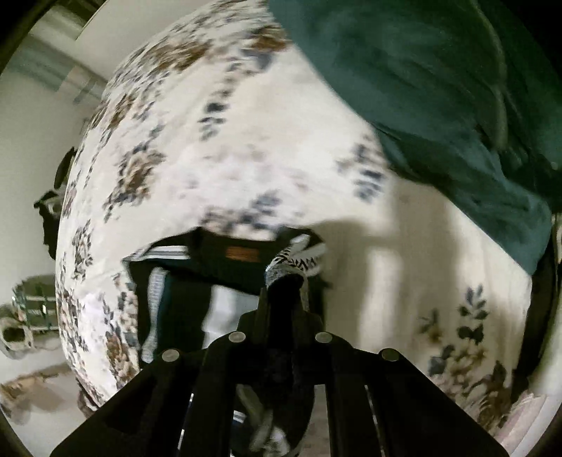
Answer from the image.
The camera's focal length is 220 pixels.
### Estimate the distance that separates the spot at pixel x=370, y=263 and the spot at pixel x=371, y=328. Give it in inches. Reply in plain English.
The distance separating the spot at pixel x=370, y=263 and the spot at pixel x=371, y=328 is roughly 3.4 inches.

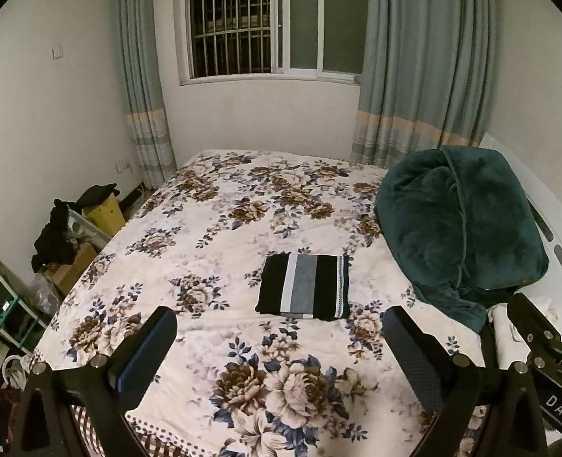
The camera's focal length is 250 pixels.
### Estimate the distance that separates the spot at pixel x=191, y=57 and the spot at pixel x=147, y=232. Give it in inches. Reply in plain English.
The distance separating the spot at pixel x=191, y=57 and the spot at pixel x=147, y=232 is roughly 56.0 inches.

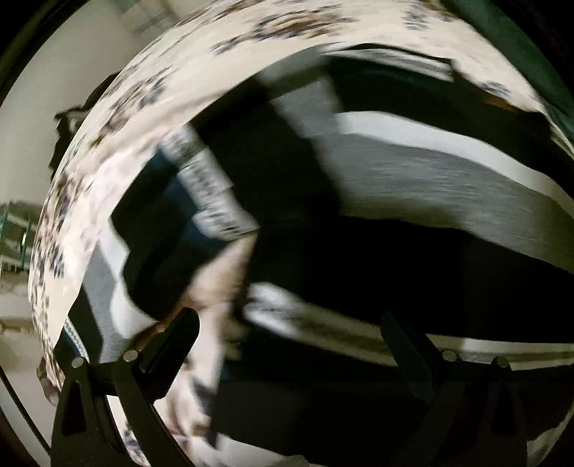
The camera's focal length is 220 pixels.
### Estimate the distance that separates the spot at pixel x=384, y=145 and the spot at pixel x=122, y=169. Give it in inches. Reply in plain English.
The distance separating the spot at pixel x=384, y=145 and the spot at pixel x=122, y=169 is roughly 9.8 inches.

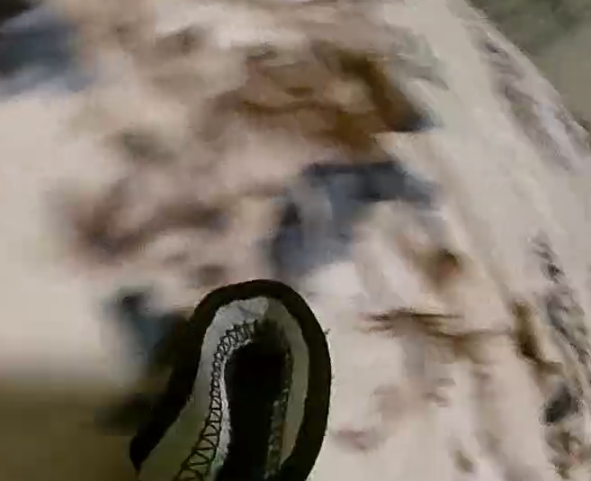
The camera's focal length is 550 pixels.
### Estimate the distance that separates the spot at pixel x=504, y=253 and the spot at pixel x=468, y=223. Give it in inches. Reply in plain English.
The distance separating the spot at pixel x=504, y=253 and the spot at pixel x=468, y=223 is roughly 1.5 inches.

